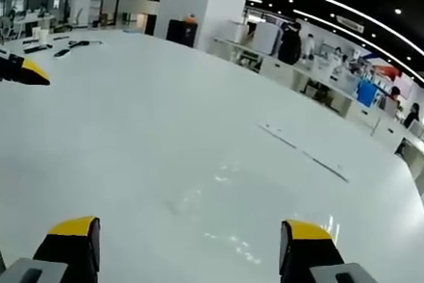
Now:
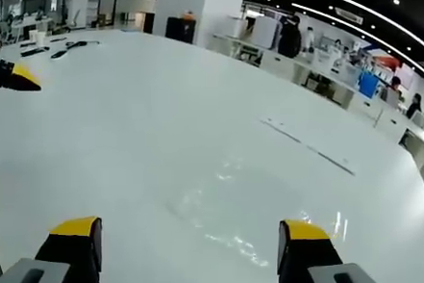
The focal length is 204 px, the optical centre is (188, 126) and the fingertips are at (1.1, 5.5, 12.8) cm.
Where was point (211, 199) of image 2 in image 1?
[209, 200]
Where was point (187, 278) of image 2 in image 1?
[186, 274]
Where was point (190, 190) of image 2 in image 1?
[189, 190]
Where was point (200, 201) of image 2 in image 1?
[199, 201]
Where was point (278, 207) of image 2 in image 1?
[274, 210]
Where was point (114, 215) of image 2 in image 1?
[114, 214]
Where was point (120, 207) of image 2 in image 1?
[120, 206]
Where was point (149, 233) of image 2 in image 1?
[150, 231]
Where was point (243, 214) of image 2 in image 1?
[241, 215]
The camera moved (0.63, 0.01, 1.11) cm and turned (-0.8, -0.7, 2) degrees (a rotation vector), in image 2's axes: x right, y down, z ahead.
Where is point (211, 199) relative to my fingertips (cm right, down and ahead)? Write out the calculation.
In image 1: (209, 200)
Lens distortion: small
Without the rotation = (209, 200) rotated by (0.8, 0.7, -2) degrees = (214, 196)
Shift in x = 214 - 211 = 3 px, too small to triangulate
Depth ~ 27.4 cm
Right of the camera ~ 3.2 cm
Down from the camera ~ 10.4 cm
From the fingertips = (right, down, depth) - fingertips = (3.2, 10.4, 27.4) - (1.1, 5.5, 12.8) = (2.1, 4.9, 14.6) cm
Between the fingers? no
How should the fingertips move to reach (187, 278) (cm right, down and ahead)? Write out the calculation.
In image 1: (186, 274)
Lens distortion: too large to triangulate
Depth ~ 17.0 cm
Right of the camera ~ -0.1 cm
Down from the camera ~ 15.9 cm
From the fingertips = (right, down, depth) - fingertips = (-0.1, 15.9, 17.0) - (1.1, 5.5, 12.8) = (-1.2, 10.4, 4.2) cm
Between the fingers? no
